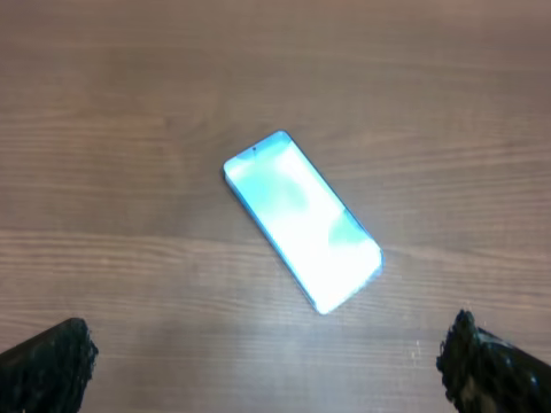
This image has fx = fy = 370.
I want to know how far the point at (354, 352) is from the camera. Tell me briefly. Estimated at 30.6 cm.
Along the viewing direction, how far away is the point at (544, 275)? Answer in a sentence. I'd say 34.3 cm.
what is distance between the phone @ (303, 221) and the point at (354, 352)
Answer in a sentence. My estimate is 11.7 cm.
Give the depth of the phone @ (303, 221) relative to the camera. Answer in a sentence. It's about 33.2 cm away.
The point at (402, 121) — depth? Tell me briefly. Close to 38.9 cm.
